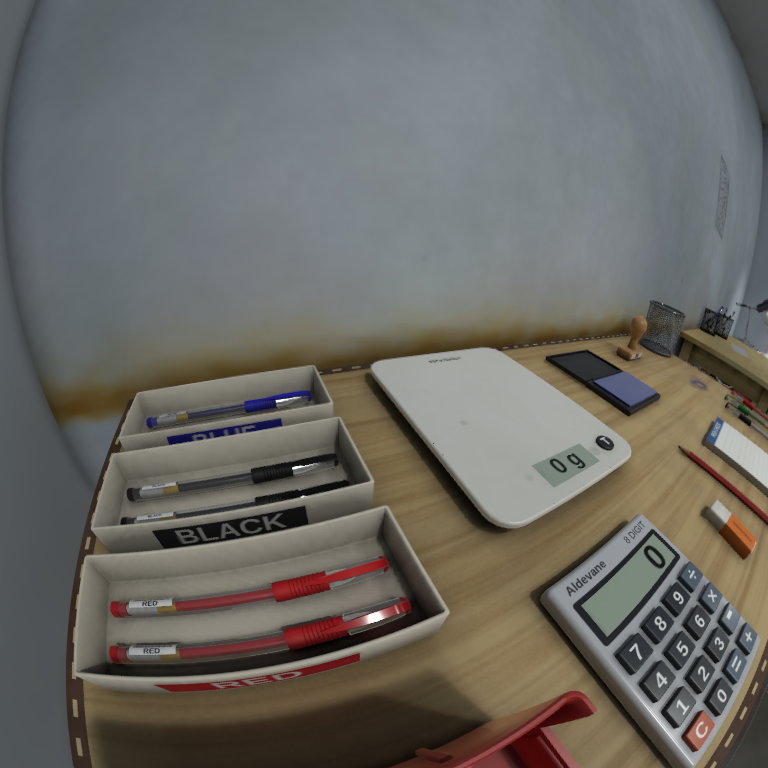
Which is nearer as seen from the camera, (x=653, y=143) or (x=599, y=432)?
(x=599, y=432)

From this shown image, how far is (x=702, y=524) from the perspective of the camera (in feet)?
0.53

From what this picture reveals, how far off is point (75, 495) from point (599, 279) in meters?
0.86

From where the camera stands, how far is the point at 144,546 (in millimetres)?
136

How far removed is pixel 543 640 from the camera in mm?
116

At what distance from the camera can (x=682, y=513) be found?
0.17 m

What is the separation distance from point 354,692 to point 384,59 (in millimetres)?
468

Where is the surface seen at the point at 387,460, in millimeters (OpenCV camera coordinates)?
(3, 56, 235)

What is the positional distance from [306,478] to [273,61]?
357 mm

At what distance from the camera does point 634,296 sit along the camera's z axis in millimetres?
562

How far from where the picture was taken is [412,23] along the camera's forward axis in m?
0.19

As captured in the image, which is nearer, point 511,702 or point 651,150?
point 511,702

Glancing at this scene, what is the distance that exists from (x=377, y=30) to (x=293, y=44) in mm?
87

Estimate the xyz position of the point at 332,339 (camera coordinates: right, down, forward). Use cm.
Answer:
(-5.5, -4.8, 34.8)

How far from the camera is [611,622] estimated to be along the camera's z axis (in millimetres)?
106

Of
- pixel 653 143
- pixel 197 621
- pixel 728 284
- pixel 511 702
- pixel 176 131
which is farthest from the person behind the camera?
pixel 728 284

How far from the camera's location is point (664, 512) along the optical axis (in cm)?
17.9

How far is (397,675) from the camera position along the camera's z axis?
0.346 feet

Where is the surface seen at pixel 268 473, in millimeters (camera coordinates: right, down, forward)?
(-74, 58, 197)

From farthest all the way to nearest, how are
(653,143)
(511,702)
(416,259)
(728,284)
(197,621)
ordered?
(728,284) → (653,143) → (416,259) → (197,621) → (511,702)

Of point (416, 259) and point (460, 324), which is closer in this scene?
point (416, 259)

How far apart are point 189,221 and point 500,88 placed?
1.231ft
